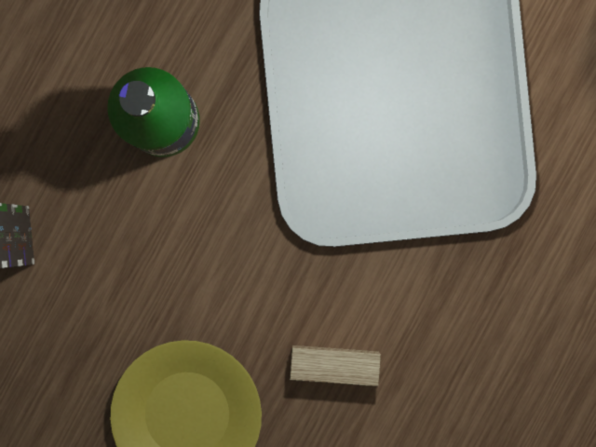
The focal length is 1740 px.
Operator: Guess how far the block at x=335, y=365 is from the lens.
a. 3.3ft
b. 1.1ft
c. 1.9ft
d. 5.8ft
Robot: d. 5.8ft
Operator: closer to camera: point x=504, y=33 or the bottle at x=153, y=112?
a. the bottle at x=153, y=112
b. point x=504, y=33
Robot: a. the bottle at x=153, y=112
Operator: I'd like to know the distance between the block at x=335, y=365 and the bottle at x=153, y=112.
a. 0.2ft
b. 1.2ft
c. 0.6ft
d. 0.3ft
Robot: b. 1.2ft
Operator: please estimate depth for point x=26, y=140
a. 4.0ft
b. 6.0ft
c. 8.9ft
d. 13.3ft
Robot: b. 6.0ft
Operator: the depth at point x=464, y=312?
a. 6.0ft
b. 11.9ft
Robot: a. 6.0ft
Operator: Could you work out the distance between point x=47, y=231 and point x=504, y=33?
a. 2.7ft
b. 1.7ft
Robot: b. 1.7ft
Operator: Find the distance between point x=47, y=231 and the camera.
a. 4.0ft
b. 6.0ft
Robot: b. 6.0ft
